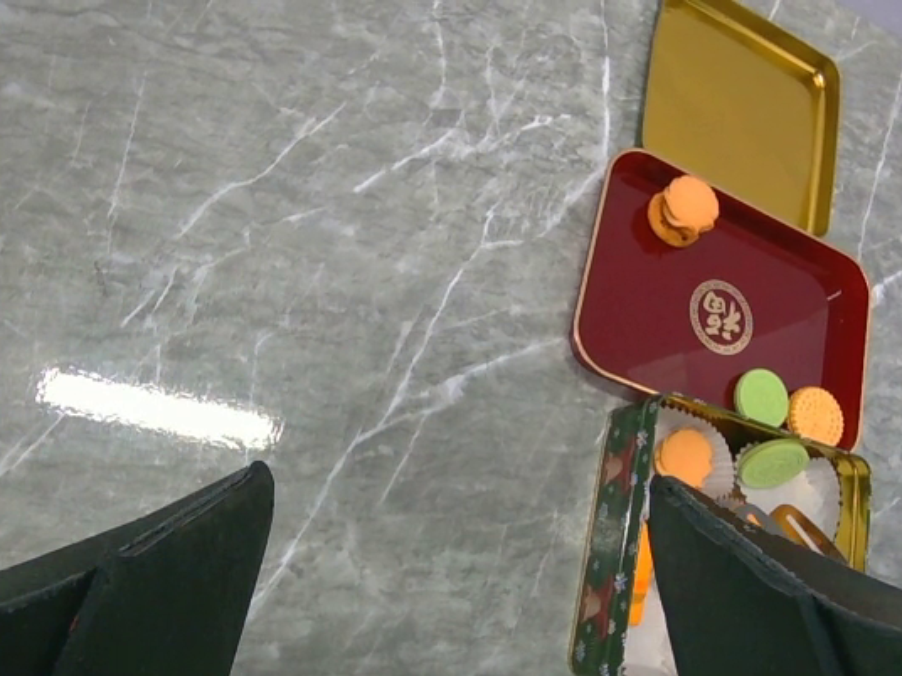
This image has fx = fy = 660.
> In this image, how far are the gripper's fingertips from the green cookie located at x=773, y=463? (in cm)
33.9
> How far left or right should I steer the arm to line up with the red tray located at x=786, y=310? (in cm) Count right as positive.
23.0
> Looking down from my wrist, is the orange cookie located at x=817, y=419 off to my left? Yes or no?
no
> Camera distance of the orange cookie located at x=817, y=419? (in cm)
46.9
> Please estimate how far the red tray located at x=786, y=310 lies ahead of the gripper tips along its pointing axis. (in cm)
29.3
